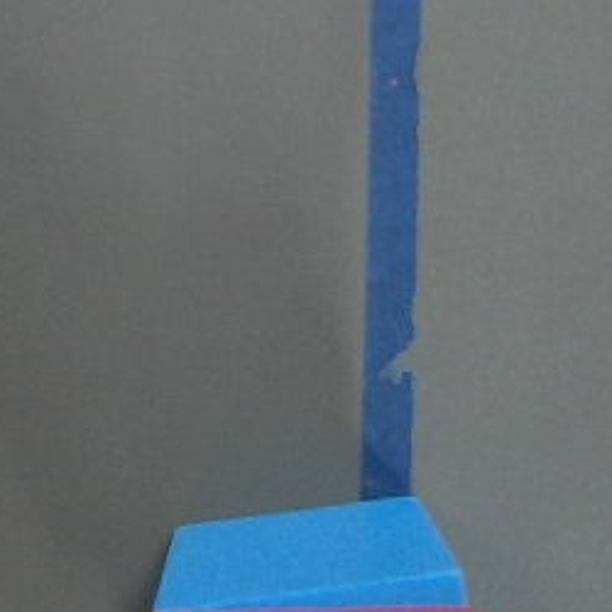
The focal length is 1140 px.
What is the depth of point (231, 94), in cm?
22.7
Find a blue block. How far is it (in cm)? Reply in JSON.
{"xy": [383, 566], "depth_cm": 18.0}
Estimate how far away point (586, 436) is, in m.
0.225
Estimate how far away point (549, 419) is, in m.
0.225
